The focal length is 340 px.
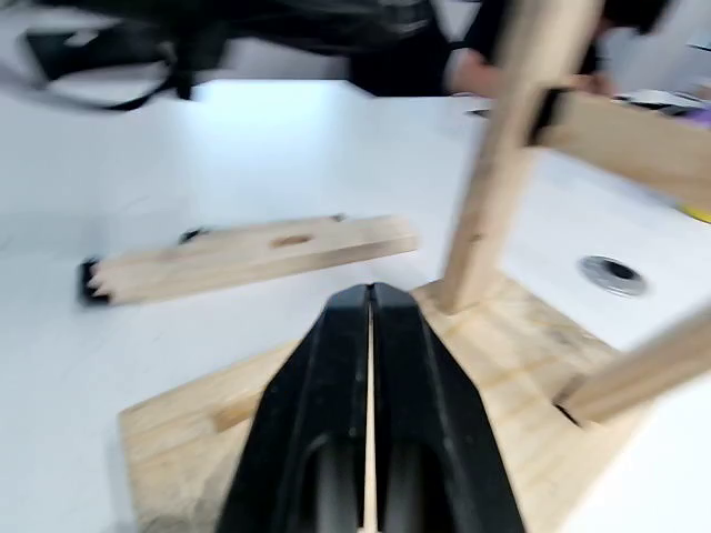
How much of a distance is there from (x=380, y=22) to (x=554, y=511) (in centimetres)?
22.6

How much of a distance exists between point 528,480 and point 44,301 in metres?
0.288

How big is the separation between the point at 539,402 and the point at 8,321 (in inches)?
11.98

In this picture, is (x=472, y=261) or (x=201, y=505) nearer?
(x=201, y=505)

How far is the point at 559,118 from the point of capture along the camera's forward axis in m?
0.150

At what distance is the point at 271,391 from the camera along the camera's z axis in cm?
6.4

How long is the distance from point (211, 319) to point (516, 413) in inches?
7.13

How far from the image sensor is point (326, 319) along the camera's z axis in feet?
0.252

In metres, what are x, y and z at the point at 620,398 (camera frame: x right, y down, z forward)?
(0.110, 0.049, 0.142)

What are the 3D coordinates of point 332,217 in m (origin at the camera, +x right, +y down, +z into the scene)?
(-0.024, -0.058, 0.297)

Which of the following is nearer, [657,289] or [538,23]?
[538,23]

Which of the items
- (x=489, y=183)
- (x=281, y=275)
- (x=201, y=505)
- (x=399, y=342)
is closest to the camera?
(x=399, y=342)

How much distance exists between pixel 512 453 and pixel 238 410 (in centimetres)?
12.1

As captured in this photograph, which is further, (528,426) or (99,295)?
(99,295)

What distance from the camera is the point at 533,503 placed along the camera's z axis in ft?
0.430

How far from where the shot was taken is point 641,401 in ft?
0.450

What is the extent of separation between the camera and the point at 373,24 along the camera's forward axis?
0.531ft

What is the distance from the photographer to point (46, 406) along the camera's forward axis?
0.165m

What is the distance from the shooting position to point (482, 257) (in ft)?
0.631

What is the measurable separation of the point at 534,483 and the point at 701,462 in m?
0.116

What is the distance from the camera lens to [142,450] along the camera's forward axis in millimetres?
138

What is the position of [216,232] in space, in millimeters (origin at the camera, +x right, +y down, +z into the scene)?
(-110, -38, 258)

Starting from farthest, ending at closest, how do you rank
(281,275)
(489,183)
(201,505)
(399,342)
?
(281,275)
(489,183)
(201,505)
(399,342)
